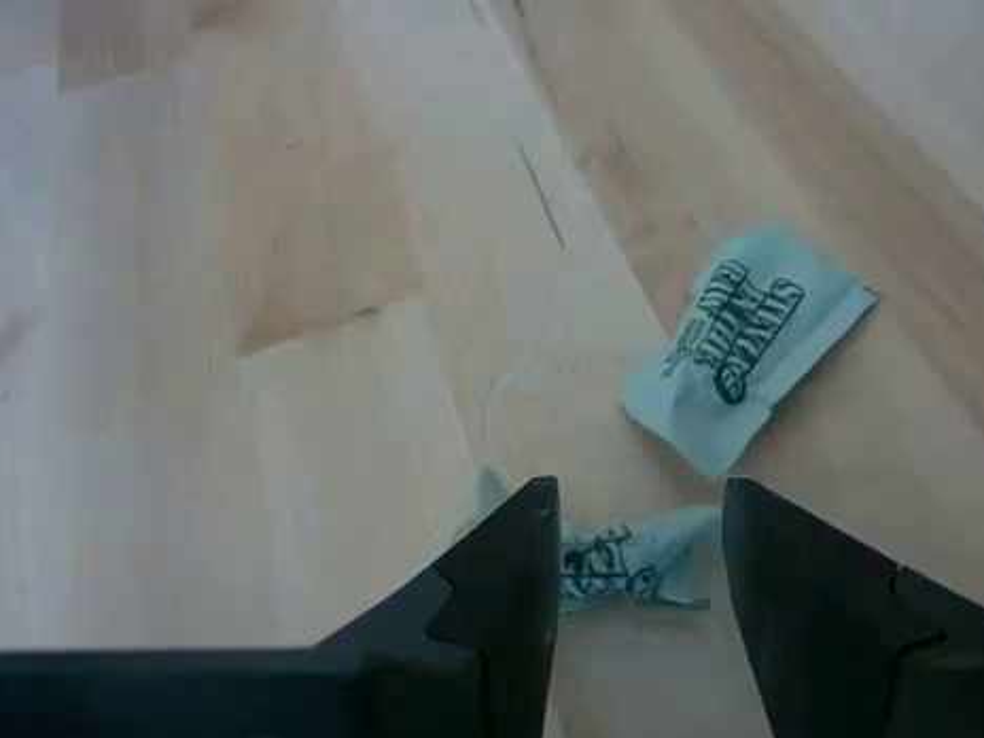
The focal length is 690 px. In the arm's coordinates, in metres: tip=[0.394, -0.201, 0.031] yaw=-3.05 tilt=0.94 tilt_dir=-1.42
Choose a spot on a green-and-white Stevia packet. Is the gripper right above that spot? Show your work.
Green-and-white Stevia packet: pixel (779, 304)
Spot straight below the gripper: (644, 530)
Gap right in the image ~ 0.029 m
Gap up in the image ~ 0.046 m
Image right, in the arm's axes = (cos(yaw), sin(yaw)) = (cos(-3.05), sin(-3.05)) = (-0.996, -0.091)
Image up, in the arm's axes = (-sin(yaw), cos(yaw)) = (0.091, -0.996)
Move = gap right * image right + gap up * image up = 0.029 * (-0.996, -0.091) + 0.046 * (0.091, -0.996) = (-0.025, -0.048) m
Target = tip + move = (0.394, -0.201) + (-0.025, -0.048) = (0.369, -0.249) m
Distance to move = sqrt((-0.025)**2 + (-0.048)**2) = 0.054 m
Lined up (within 0.02 m)? 0.054 >= 0.02, so no
